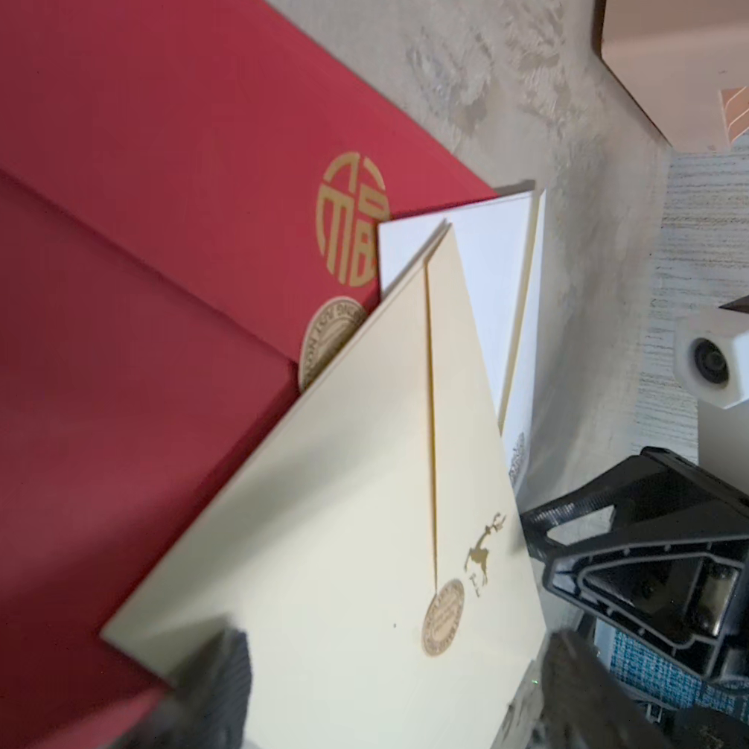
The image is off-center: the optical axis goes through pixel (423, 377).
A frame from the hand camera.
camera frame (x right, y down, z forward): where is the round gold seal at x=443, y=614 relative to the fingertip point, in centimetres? (1.4, 2.9, 7.8)
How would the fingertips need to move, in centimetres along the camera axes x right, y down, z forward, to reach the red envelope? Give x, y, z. (-4.1, -7.1, -3.6)
